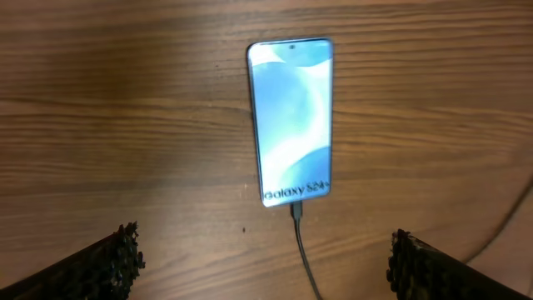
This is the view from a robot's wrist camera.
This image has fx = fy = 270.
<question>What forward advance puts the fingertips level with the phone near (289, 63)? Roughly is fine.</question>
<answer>7 in</answer>
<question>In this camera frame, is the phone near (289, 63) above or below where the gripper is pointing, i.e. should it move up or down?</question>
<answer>Up</answer>
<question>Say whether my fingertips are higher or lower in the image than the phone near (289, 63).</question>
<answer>Lower</answer>
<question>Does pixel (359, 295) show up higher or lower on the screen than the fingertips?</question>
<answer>Lower</answer>
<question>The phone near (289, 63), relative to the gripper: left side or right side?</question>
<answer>Right</answer>
